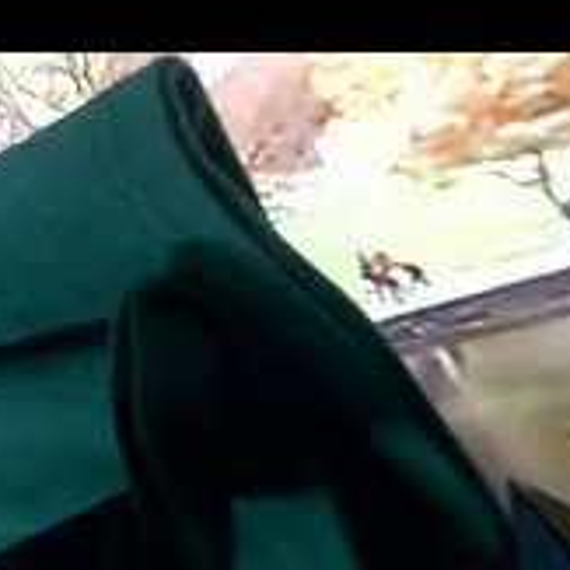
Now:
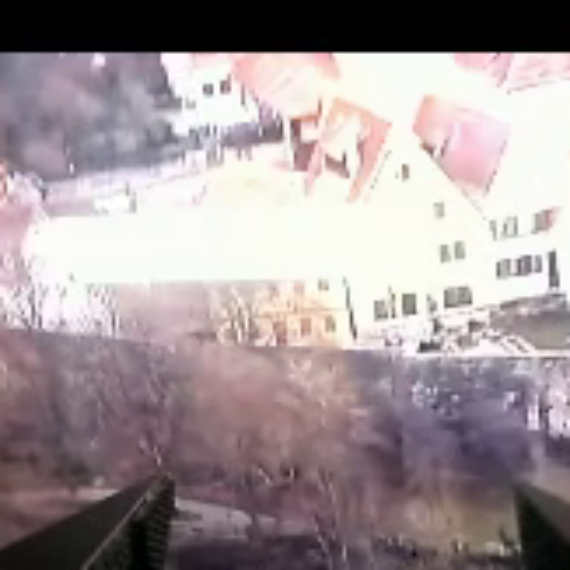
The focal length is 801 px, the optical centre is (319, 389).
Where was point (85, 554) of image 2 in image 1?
on the gripper
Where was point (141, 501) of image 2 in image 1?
on the gripper
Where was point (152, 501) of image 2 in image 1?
on the gripper
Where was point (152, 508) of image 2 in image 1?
on the gripper
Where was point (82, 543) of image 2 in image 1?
on the gripper
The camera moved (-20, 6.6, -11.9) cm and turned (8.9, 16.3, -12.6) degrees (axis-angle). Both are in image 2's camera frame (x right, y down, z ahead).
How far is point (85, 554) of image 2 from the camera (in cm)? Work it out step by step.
Match in image 1: it moves with the camera, so can't triangulate
Depth ≈ 12.7 cm
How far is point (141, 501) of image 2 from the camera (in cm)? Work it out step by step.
Match in image 1: it moves with the camera, so can't triangulate
Depth ≈ 14.8 cm
